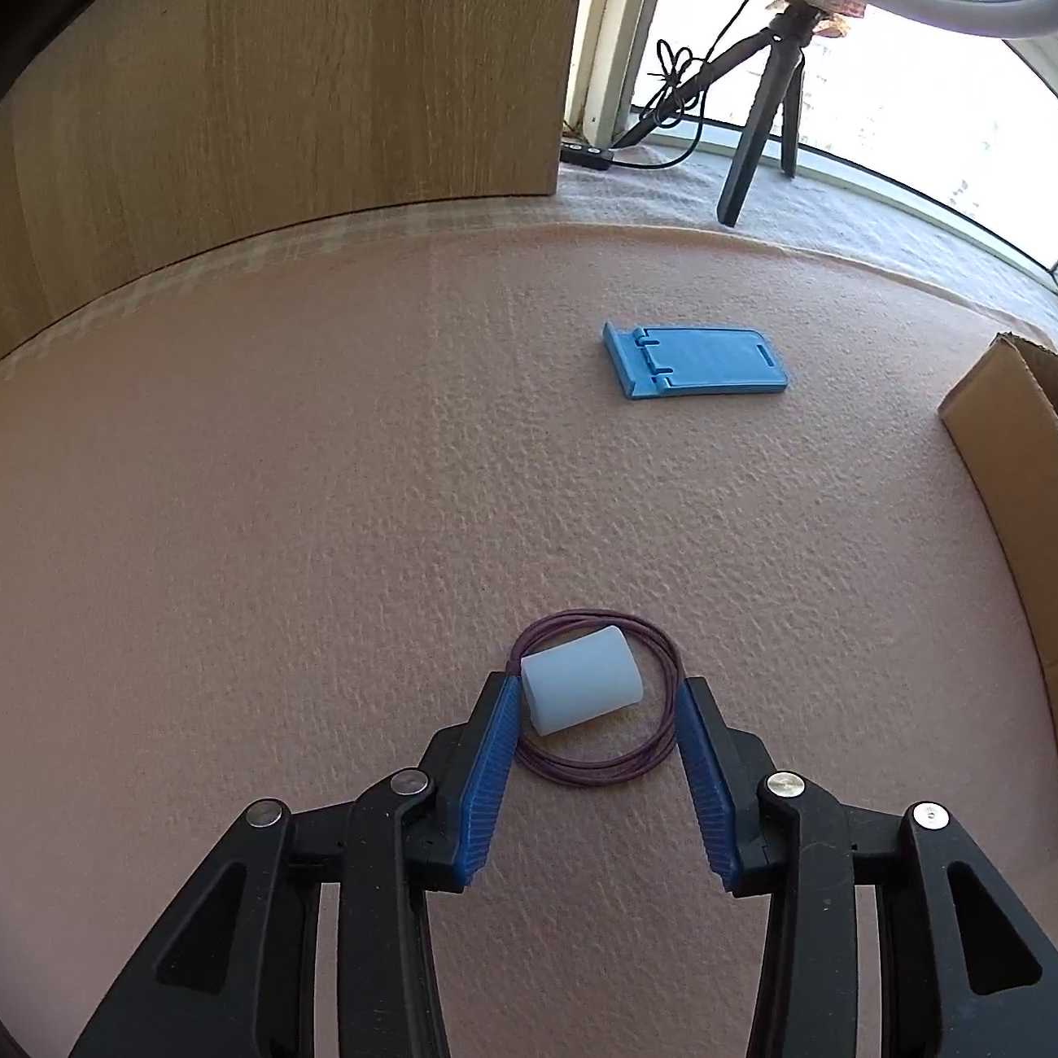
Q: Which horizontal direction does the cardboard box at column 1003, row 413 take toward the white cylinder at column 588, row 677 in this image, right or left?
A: left
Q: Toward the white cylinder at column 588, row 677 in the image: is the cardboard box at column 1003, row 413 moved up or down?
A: down
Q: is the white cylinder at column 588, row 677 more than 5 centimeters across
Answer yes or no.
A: no
